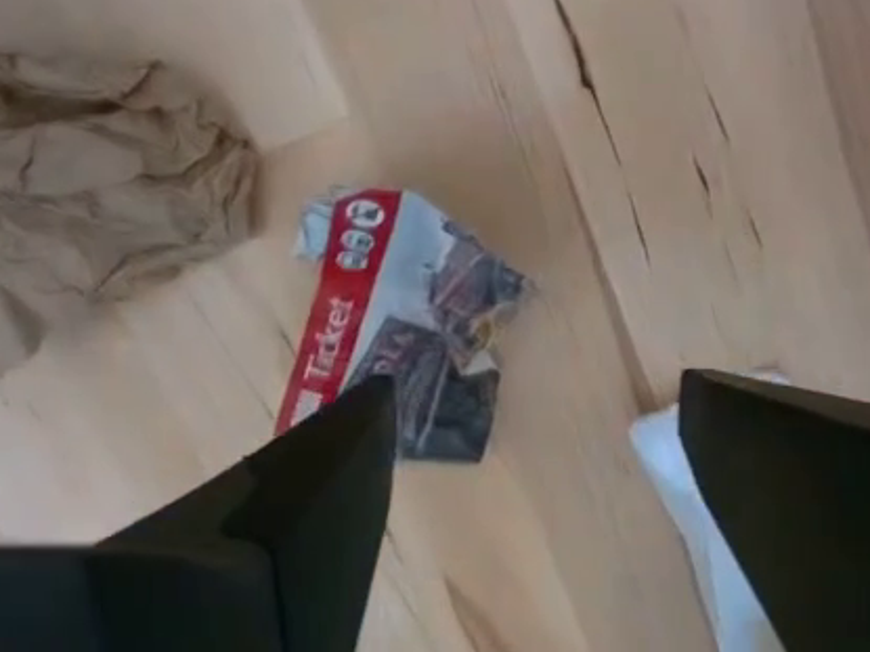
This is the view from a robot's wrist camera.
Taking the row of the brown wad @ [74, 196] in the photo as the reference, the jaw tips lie below it.
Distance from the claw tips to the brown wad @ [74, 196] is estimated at 5 inches.
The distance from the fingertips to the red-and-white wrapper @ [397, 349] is 3 inches.
